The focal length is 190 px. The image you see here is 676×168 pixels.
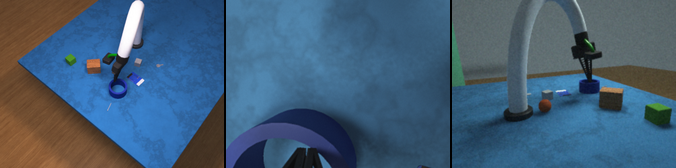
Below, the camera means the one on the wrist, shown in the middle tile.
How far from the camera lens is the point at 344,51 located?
6.16 inches

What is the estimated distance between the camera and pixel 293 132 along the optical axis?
0.115m

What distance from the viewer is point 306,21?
0.158m

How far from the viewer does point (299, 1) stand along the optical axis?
0.157m

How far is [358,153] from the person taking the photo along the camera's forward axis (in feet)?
0.527

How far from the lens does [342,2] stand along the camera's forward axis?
15.4 cm

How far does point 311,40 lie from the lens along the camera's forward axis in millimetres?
158

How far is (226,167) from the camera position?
12.0cm
